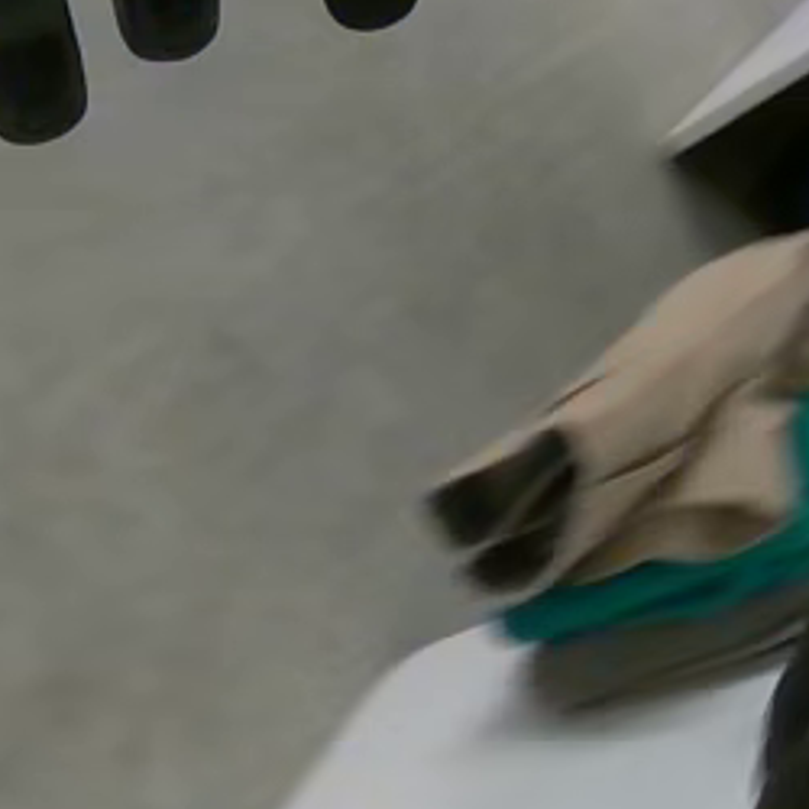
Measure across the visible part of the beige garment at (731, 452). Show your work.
True span ≈ 10.7 cm
Edges: (630, 332), (786, 517)
Span in pixels = sqrt((786 - 630)^2 + (517 - 332)^2) = 242 px
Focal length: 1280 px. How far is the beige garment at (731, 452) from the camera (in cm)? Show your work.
Depth = focal length * true span / span in pixels = 1280 * 10.7 / 242 = 56.6 cm
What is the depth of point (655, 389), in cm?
53.6
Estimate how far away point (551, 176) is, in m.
1.472
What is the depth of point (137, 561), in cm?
85.5
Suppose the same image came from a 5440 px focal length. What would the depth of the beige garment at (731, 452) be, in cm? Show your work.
Depth = focal length * true span / span in pixels = 5440 * 10.7 / 242 = 240.5 cm
